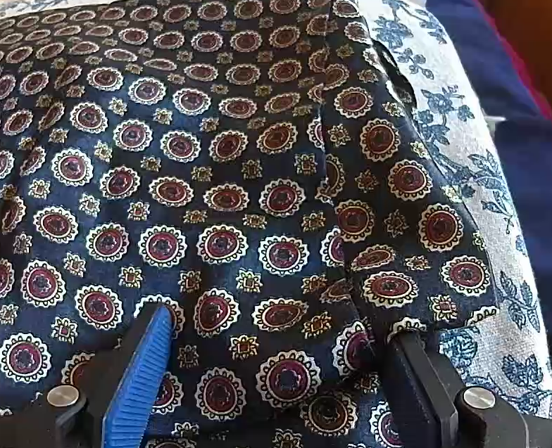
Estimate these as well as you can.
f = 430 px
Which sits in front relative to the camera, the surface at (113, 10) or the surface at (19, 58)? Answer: the surface at (19, 58)
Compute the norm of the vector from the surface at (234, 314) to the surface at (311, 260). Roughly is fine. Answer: approximately 3 cm
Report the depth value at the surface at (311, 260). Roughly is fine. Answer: approximately 13 cm
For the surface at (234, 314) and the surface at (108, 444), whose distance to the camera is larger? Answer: the surface at (234, 314)
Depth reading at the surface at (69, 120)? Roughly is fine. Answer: approximately 15 cm
